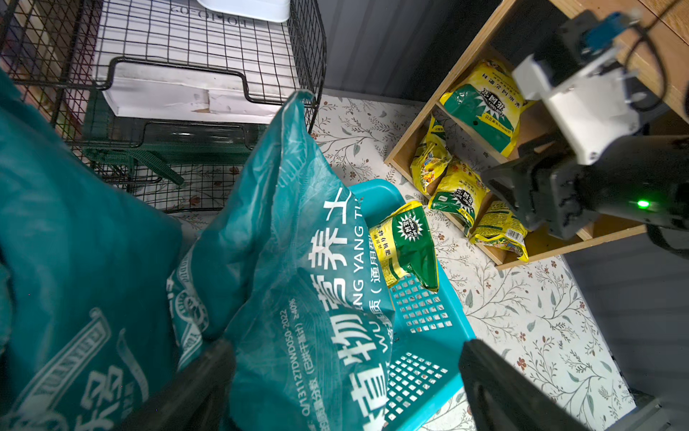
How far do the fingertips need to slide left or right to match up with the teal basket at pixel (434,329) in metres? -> 0.128 metres right
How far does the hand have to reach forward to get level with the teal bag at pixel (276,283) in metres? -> ~0.059 metres
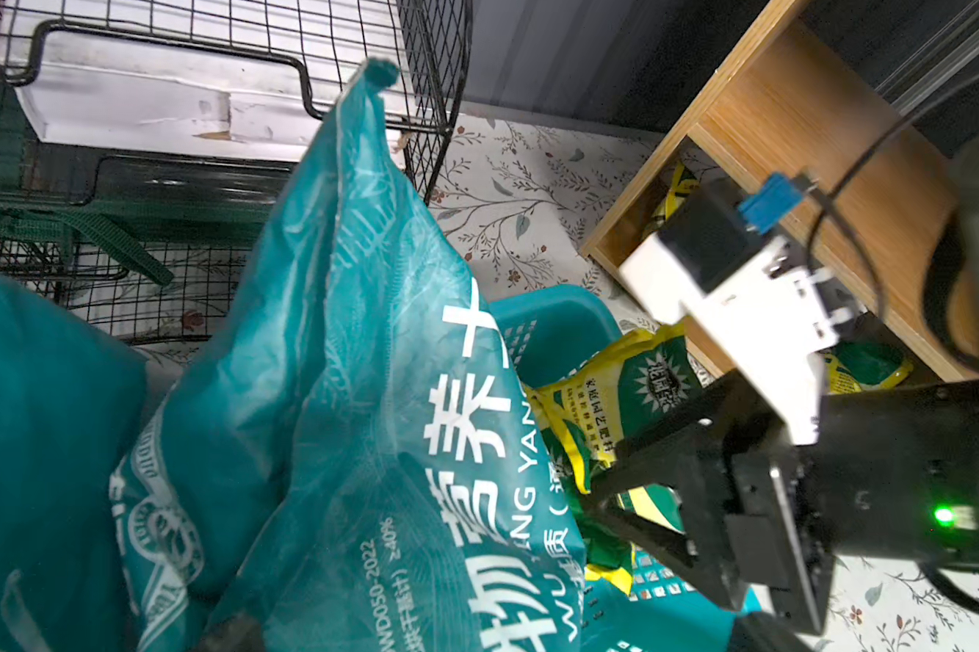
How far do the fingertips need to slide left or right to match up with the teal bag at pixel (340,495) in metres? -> 0.044 metres left
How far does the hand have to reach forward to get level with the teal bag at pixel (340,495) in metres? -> ~0.051 metres
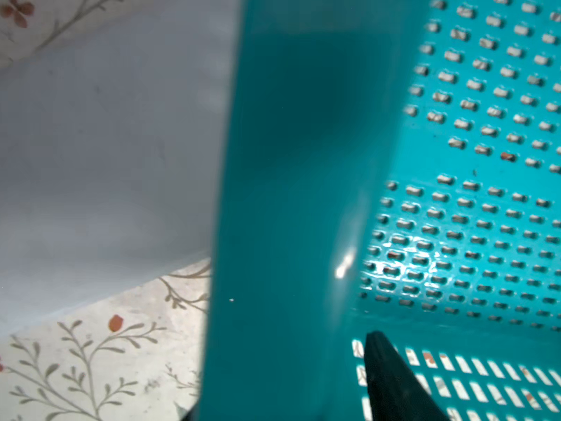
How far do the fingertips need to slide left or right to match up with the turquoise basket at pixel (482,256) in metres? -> 0.098 metres right
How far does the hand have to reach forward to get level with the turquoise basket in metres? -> ~0.046 metres
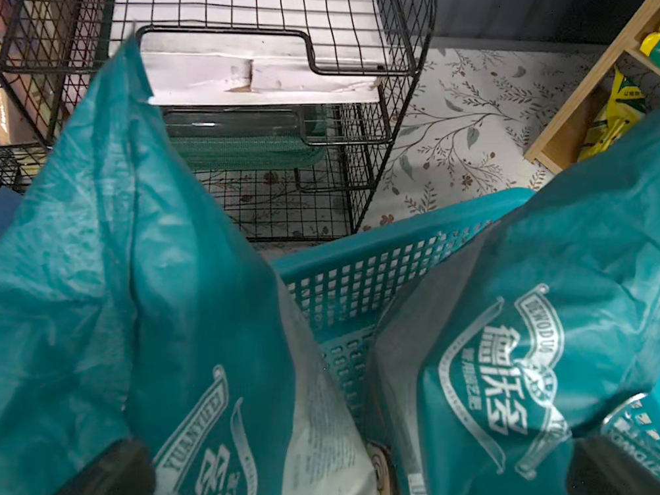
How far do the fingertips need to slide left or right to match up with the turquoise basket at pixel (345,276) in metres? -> 0.008 metres left
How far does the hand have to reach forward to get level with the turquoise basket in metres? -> ~0.214 metres
